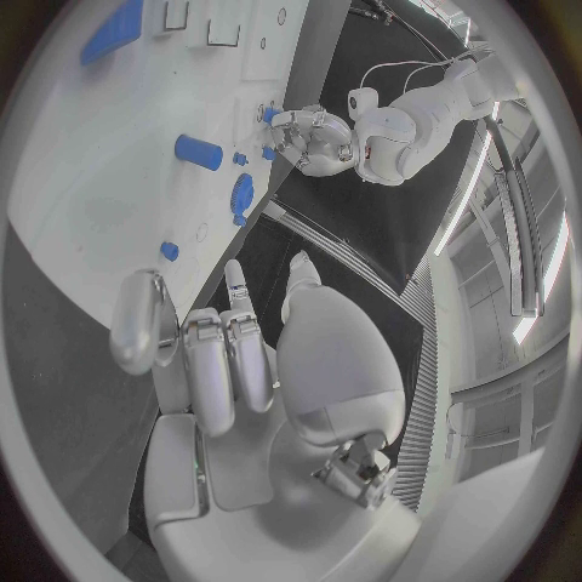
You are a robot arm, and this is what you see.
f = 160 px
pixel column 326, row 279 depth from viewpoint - 889mm
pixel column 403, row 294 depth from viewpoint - 1101mm
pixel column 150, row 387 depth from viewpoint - 195mm
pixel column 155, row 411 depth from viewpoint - 215mm
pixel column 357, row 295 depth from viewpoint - 900mm
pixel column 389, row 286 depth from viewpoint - 1119mm
